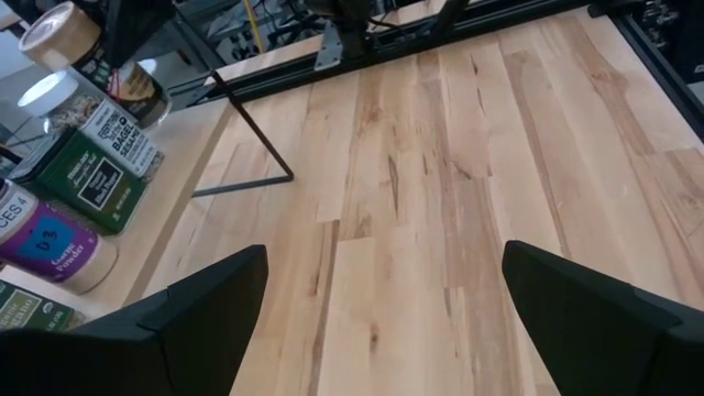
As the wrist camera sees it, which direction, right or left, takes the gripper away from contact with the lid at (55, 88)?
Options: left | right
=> right
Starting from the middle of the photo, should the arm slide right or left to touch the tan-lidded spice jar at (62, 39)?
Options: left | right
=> left
